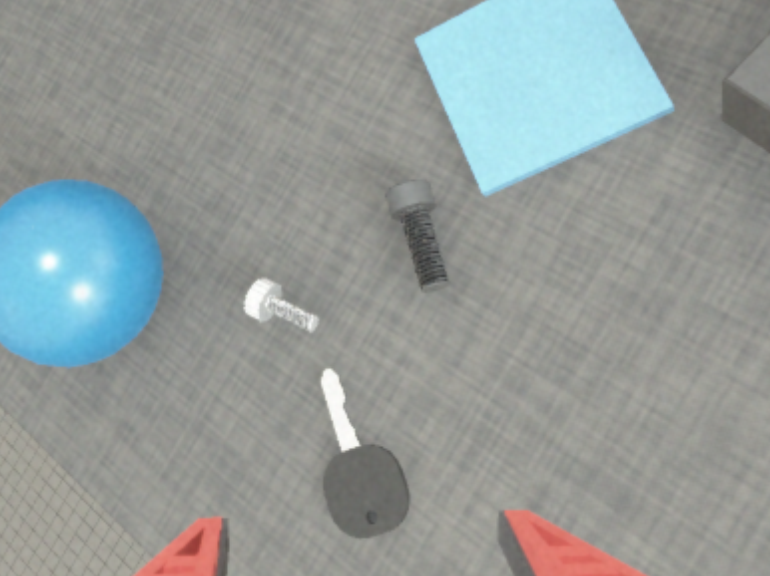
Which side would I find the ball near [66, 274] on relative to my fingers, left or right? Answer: I'd say left.
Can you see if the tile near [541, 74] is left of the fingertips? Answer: No.
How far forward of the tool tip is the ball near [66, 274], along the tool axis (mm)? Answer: Approx. 166 millimetres.
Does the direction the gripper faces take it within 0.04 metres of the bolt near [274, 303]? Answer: Yes.
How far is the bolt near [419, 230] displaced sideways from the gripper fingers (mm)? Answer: Roughly 36 millimetres to the right.
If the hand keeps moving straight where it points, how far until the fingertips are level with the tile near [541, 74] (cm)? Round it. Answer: Still 18 centimetres.
